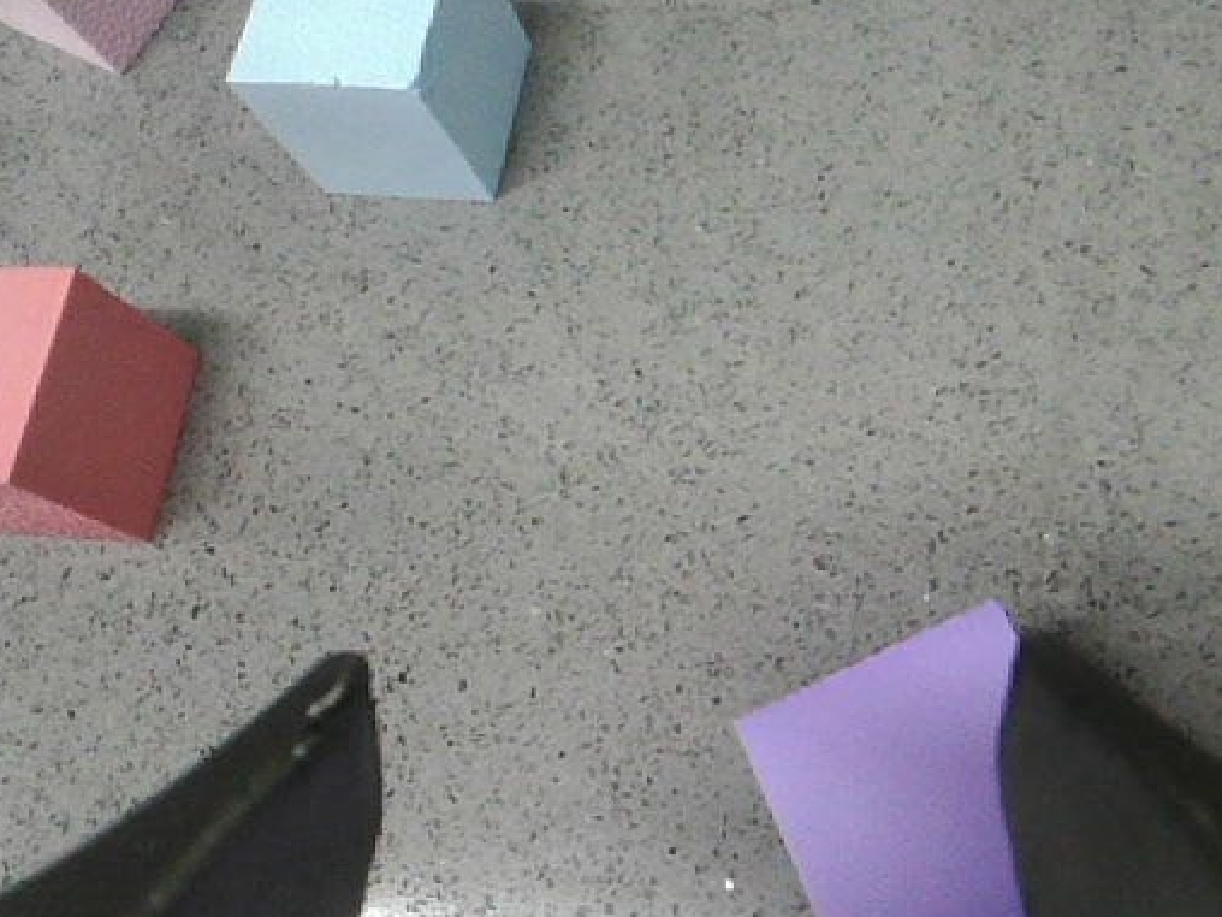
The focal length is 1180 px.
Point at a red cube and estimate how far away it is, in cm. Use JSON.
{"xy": [56, 388], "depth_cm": 31.8}
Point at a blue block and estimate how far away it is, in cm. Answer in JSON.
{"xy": [383, 54], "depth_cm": 32.5}
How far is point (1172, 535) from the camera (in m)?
0.30
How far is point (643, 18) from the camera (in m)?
0.39
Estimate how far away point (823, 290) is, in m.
0.35
